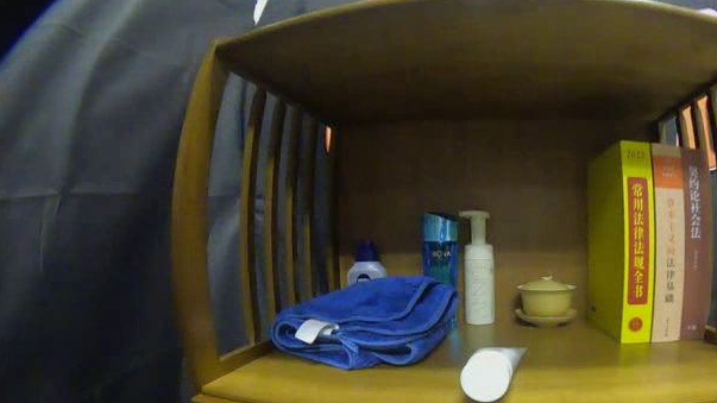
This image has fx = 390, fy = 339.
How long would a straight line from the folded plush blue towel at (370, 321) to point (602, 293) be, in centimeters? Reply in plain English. That's roughly 32 cm.
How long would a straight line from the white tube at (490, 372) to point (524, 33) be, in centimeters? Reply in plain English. That's roughly 35 cm.
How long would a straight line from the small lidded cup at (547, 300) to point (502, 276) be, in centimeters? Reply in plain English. That's roughly 11 cm.
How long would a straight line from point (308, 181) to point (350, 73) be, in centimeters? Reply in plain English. That's roughly 20 cm.
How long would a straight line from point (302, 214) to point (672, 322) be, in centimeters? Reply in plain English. That's roughly 52 cm.
